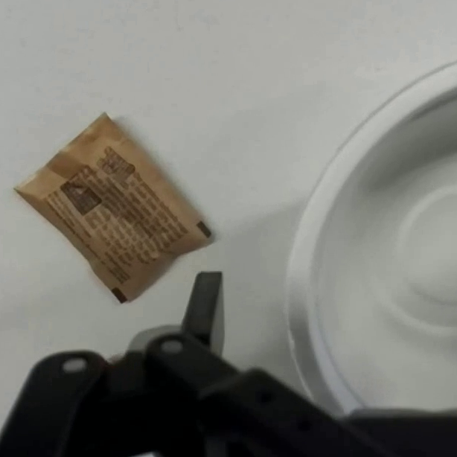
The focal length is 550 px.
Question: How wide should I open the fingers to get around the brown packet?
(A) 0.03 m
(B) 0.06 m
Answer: B

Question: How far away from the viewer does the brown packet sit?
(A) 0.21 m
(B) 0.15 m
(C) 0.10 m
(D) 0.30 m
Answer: A

